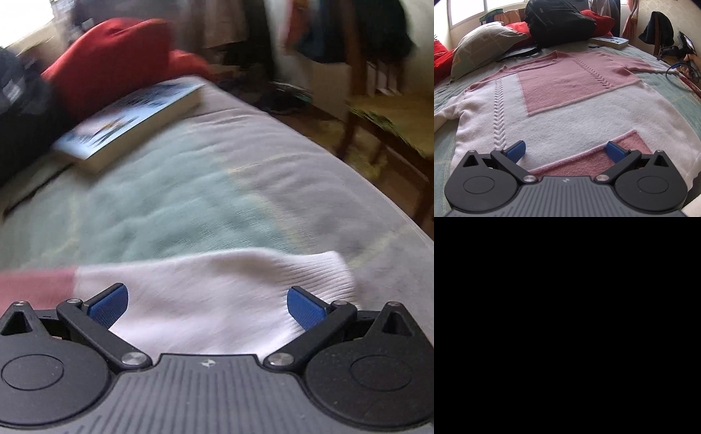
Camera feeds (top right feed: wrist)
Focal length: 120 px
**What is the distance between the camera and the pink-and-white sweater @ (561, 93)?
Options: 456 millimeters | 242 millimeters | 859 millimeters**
242 millimeters

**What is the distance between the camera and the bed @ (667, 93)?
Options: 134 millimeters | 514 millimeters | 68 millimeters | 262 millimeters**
262 millimeters

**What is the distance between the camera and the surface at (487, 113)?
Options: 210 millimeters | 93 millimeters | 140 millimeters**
210 millimeters

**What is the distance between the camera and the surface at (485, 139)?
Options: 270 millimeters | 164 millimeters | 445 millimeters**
164 millimeters

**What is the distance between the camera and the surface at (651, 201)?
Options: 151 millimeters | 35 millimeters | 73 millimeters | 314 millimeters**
35 millimeters

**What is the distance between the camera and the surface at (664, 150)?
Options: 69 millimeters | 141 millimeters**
141 millimeters

